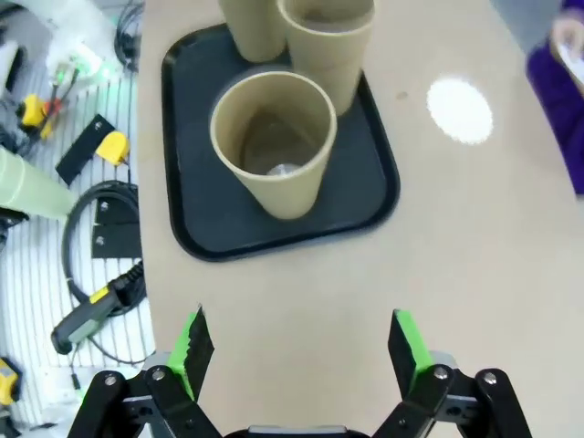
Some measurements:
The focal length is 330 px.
est. distance the tray at (275, 241) to the coaster at (461, 109): 300 mm
est. distance pixel (295, 326) to pixel (310, 68): 263 mm
est. distance pixel (486, 100) to pixel (214, 97): 374 mm
